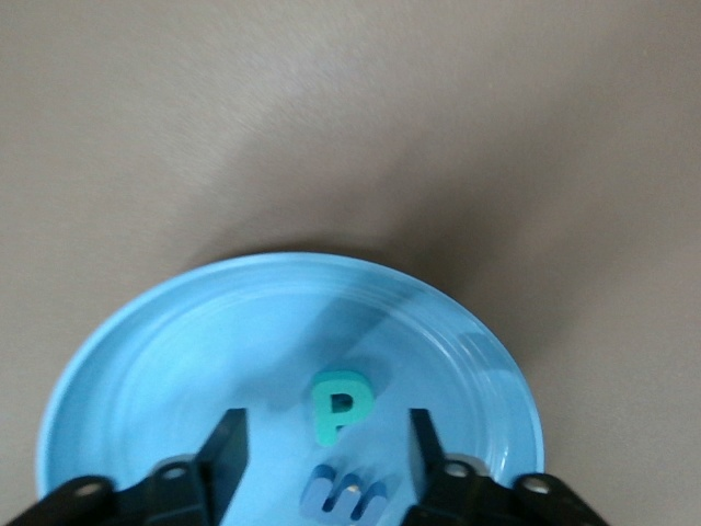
Which side of the fingers is the plate at (165, 351) on, and how far over in meters?
=> That's 0.063m left.
In image space from the wrist cam, does the gripper go up or down toward the plate at (165, 351)?
=> It has to go up to point at the plate at (165, 351).
